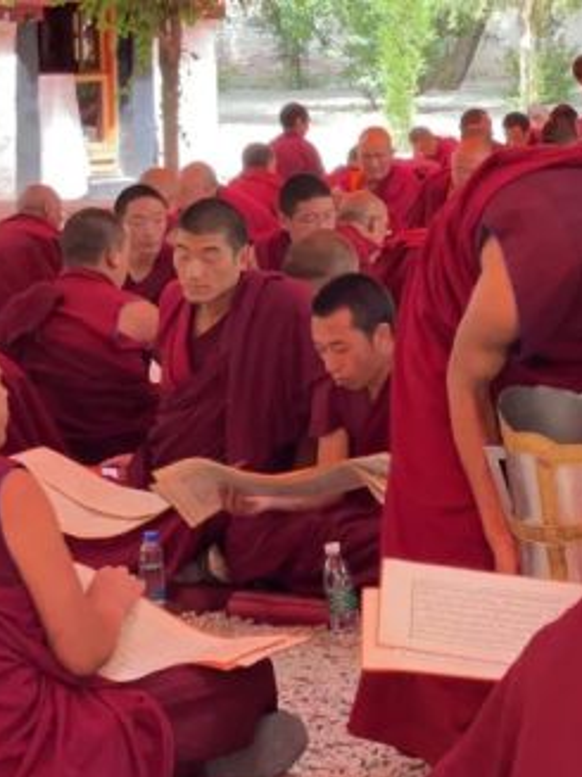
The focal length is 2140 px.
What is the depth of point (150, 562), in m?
5.203
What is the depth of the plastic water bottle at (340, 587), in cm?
502.7
